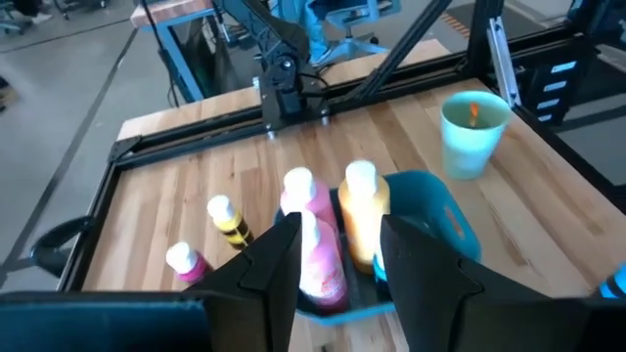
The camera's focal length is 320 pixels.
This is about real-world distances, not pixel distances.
Measure pixel (221, 37) to pixel (119, 89), straight line. Answer in a sentence.
The estimated distance from pixel (119, 89) to pixel (221, 37) is 1.07 m.
Is pixel (119, 89) more in the foreground than pixel (591, 189)? True or false?
False
what's the real distance pixel (591, 189) to pixel (590, 94)
Answer in a sentence.
Between pixel (591, 189) and pixel (590, 94), the distance is 1.76 m.
Between pixel (219, 56) and pixel (590, 94), which is nearer the lens? Answer in a sentence.
Between pixel (590, 94) and pixel (219, 56), the one closer to the camera is pixel (590, 94).
Compute the depth of pixel (66, 103) in camera coordinates. Answer in a sentence.
The scene depth at pixel (66, 103) is 2.83 m.
Camera distance of pixel (221, 37)? Answer in a sentence.
Along the camera's viewing axis, pixel (221, 37) is 2.58 m out.
How far into the scene is pixel (378, 278), counting from the camera? Answer in a sentence.
The estimated depth of pixel (378, 278) from the camera is 0.33 m.
Can you estimate how far pixel (219, 56) is from pixel (378, 278)? Answer in a sentence.
The 3D distance between pixel (378, 278) and pixel (219, 56) comes to 2.57 m.
